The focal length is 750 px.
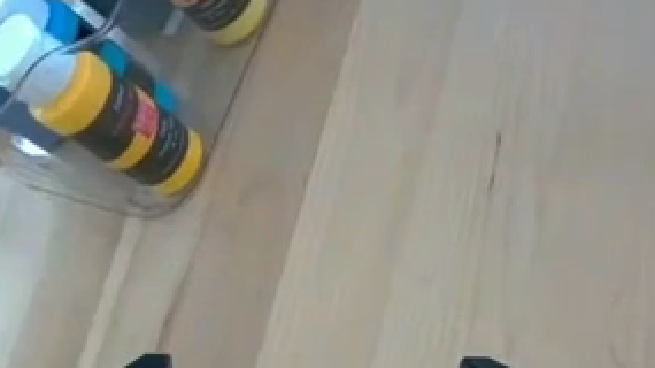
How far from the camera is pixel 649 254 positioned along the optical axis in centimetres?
23.6

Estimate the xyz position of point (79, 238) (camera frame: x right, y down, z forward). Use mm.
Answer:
(-123, 26, 356)

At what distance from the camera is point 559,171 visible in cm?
26.0

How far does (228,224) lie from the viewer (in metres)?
0.316

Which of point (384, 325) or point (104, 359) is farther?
point (104, 359)

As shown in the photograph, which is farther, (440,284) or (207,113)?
(207,113)

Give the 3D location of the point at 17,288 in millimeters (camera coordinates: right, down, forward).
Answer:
(-159, 53, 362)

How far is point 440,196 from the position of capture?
0.907 feet

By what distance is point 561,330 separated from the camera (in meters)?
0.238

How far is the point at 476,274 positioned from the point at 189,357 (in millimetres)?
121

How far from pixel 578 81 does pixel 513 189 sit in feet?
0.143

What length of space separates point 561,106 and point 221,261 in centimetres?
14.3

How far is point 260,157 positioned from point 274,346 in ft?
0.278

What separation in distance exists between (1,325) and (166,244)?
4.21 inches

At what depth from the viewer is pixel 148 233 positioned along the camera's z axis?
0.336 m

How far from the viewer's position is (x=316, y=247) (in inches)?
11.47

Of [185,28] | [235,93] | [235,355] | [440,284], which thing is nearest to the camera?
[440,284]

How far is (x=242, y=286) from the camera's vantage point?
0.983 feet

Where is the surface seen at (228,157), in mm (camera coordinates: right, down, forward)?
(-45, -11, 332)

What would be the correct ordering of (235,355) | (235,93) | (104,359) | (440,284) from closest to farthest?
(440,284)
(235,355)
(104,359)
(235,93)

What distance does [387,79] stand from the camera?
12.17 inches

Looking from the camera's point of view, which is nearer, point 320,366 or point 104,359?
point 320,366
